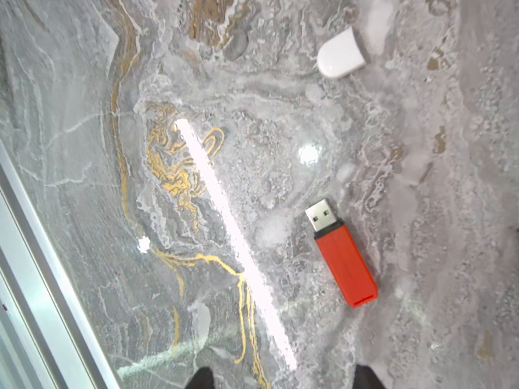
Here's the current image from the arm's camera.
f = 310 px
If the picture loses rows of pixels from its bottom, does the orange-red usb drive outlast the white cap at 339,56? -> no
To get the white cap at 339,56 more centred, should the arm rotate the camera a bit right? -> yes
